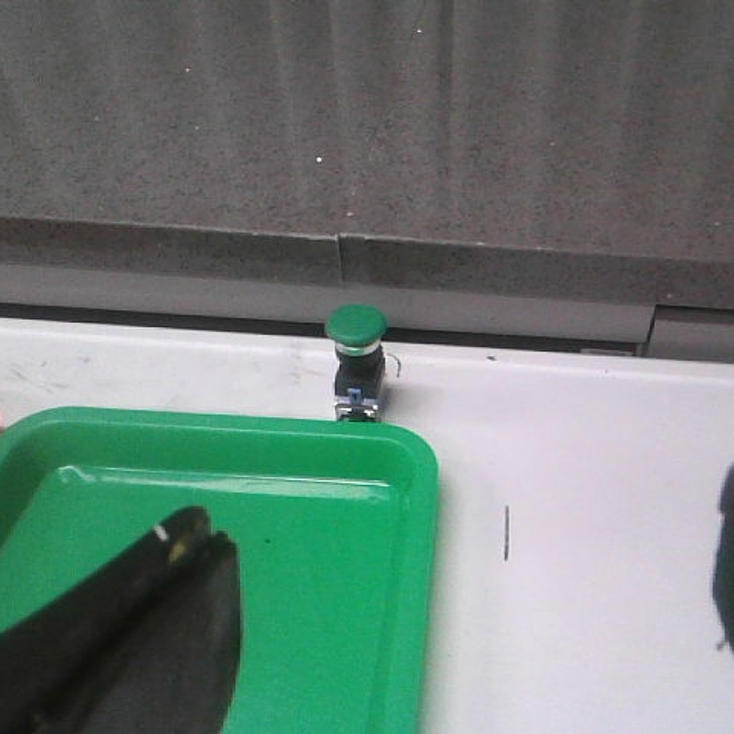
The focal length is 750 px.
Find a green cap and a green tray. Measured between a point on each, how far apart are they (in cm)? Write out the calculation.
Green cap: at (357, 324), depth ≈ 46.9 cm
Green tray: at (326, 505), depth ≈ 45.2 cm
Gap in the image plane ≈ 11.0 cm
Depth gap = 46.9 − 45.2 = 1.7 cm
Straight-line distance = √(gap in the image plane² + depth gap²) = √(11.0² + 1.7²) = 11.1 cm
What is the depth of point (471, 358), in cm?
56.2
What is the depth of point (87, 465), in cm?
46.6
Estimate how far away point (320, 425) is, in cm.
46.1
